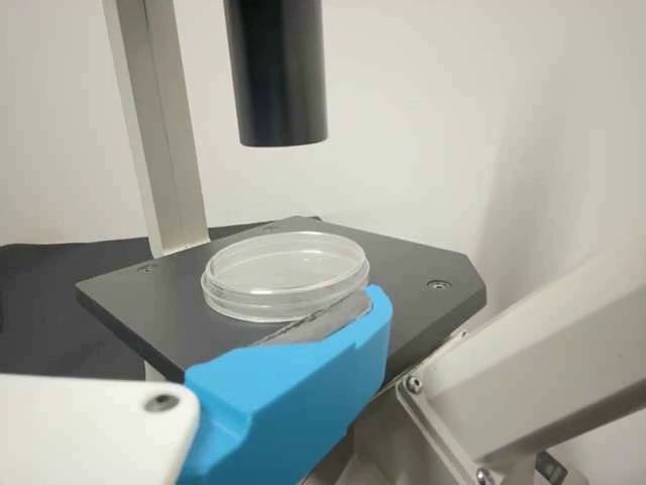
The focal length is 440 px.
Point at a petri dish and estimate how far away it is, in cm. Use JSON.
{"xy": [254, 292], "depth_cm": 20.6}
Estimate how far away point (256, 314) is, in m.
0.21
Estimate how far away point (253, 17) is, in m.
0.19
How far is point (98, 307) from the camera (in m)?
0.23
